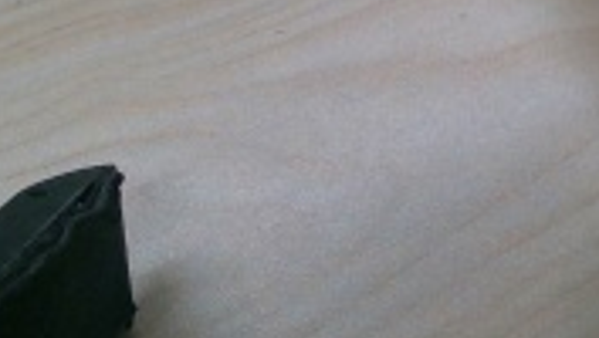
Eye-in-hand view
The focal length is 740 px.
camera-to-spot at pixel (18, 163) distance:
0.118 m
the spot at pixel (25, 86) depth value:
0.125 m
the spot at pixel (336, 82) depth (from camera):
0.121 m
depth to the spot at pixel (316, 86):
0.121 m
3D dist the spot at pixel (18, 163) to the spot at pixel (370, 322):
0.060 m
